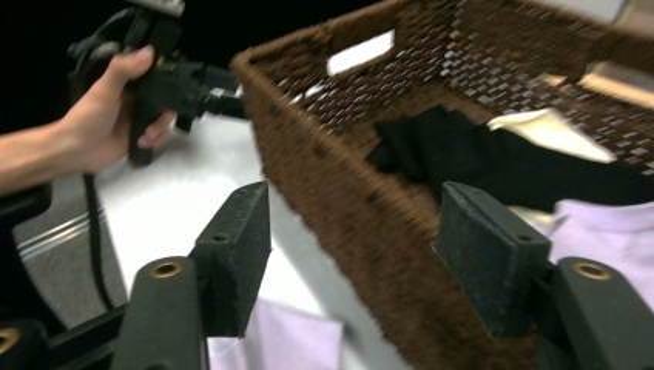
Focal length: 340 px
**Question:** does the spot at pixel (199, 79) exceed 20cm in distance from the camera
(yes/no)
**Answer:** Yes.

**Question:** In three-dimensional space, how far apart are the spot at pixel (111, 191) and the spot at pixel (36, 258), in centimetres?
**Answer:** The segment joining the spot at pixel (111, 191) and the spot at pixel (36, 258) has a length of 125.2cm.

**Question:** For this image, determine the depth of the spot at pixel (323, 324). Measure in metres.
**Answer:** The camera sees the spot at pixel (323, 324) at a depth of 0.234m.

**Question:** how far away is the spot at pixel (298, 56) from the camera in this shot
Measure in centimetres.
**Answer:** The distance from the camera to the spot at pixel (298, 56) is 28.3cm.

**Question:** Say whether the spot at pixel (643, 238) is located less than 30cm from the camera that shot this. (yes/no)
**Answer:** Yes.

